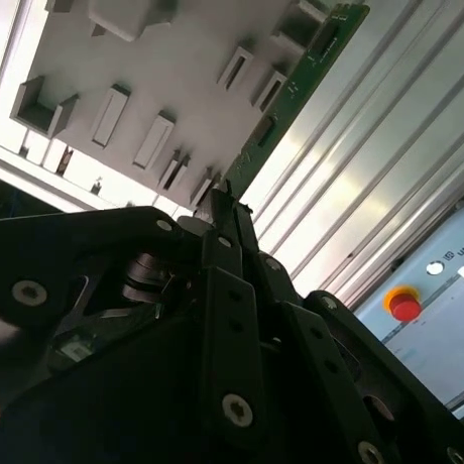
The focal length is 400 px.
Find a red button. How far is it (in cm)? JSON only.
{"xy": [406, 308], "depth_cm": 41.2}
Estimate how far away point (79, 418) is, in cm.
6.0
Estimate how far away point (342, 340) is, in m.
0.114
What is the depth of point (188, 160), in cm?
38.1
